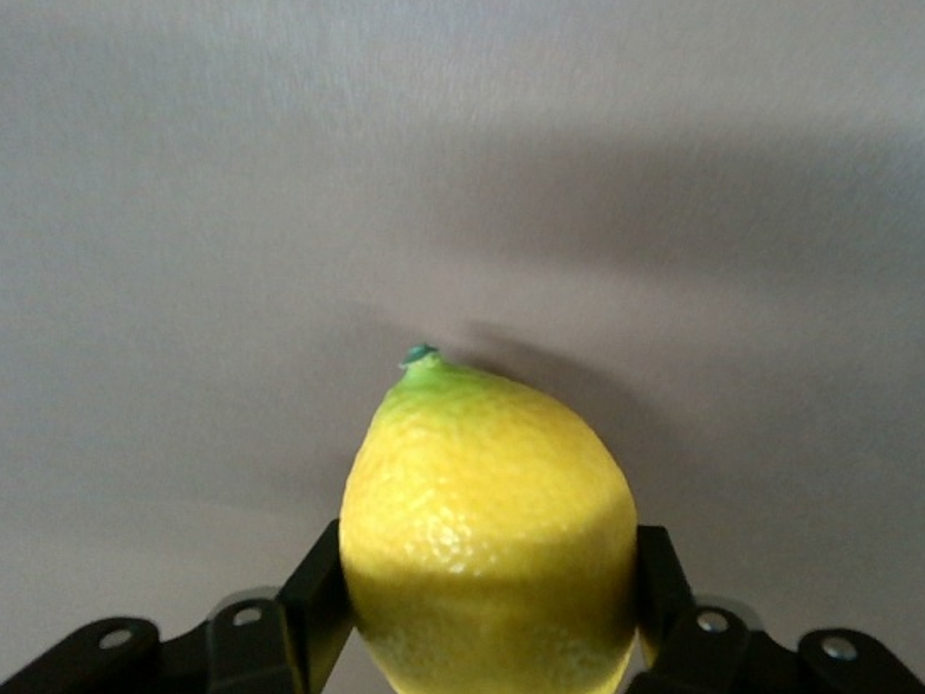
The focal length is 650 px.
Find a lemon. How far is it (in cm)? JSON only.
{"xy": [487, 515], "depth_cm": 12.2}
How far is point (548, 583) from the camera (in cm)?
12.1
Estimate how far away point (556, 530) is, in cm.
12.4
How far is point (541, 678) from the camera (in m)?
0.121
